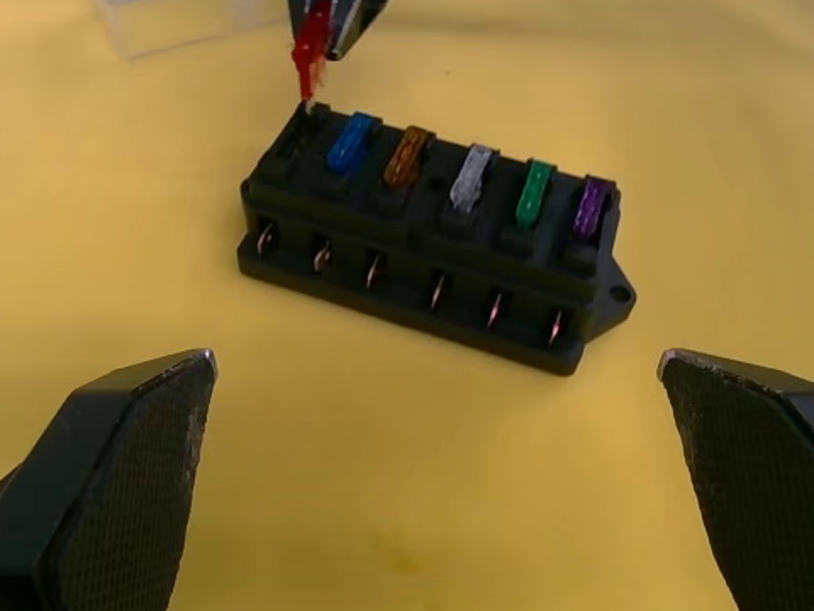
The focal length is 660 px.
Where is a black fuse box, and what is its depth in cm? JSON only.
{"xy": [360, 243], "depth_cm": 16.8}
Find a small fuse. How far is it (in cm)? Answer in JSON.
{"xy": [465, 194], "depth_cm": 16.0}
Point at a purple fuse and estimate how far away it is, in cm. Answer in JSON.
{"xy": [597, 189], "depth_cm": 16.3}
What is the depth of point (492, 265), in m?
0.160
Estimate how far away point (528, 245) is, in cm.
15.5
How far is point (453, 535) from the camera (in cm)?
14.8
